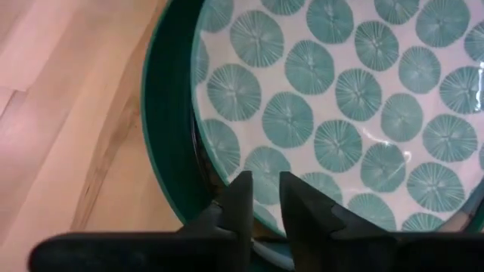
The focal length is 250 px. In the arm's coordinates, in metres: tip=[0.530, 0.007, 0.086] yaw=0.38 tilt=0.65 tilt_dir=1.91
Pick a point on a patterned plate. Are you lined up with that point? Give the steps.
Patterned plate: at (338, 81)
Going straight down, the gripper lands at: (258, 190)
Error right in the image ≈ 0.062 m
Error up in the image ≈ 0.081 m
Image right, in the arm's axes = (cos(yaw), sin(yaw)) = (cos(0.38), sin(0.38)) = (0.929, 0.371)
Image up, in the arm's axes = (-sin(yaw), cos(yaw)) = (-0.371, 0.929)
Move = error right * image right + error up * image up = 0.062 * (0.929, 0.371) + 0.081 * (-0.371, 0.929) = (0.028, 0.098) m
Target = tip + move = (0.530, 0.007) + (0.028, 0.098) = (0.558, 0.105) m
Length of the move = sqrt(0.028^2 + 0.098^2) = 0.102 m
Lined up (within 0.02 m)? 0.102 >= 0.02, so no
